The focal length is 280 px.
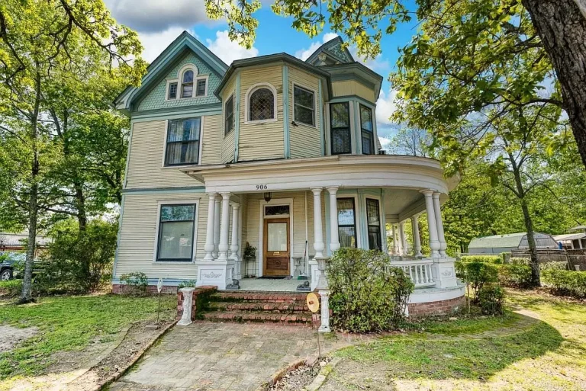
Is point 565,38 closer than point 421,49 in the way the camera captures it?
Yes

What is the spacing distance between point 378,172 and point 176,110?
8.37 m

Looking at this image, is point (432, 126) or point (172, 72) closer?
point (432, 126)

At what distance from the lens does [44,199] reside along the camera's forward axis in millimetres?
11562

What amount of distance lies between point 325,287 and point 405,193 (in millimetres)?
5059

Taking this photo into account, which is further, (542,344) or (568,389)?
(542,344)

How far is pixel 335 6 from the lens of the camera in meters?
5.62

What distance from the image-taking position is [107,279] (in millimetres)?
11102

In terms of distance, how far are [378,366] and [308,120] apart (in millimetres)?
7495

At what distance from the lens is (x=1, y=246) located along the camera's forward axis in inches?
868

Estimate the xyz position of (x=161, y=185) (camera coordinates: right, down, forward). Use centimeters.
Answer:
(-504, -38, 1066)

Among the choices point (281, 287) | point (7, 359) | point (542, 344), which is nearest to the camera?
point (7, 359)

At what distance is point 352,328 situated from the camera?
5512mm

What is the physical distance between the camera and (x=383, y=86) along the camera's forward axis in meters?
12.0

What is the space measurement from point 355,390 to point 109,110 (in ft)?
58.3

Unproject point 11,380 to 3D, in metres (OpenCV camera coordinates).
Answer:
(-3.60, 2.37, 3.56)

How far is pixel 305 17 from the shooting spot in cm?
559

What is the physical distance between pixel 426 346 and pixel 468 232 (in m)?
27.7

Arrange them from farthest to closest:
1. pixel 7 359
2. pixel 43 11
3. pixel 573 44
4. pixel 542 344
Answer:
pixel 43 11
pixel 542 344
pixel 7 359
pixel 573 44

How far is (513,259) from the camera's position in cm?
1622

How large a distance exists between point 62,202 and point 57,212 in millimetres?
988

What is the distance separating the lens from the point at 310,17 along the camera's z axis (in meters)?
5.64

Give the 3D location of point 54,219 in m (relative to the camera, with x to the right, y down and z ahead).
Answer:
(-11.67, 1.16, 13.63)
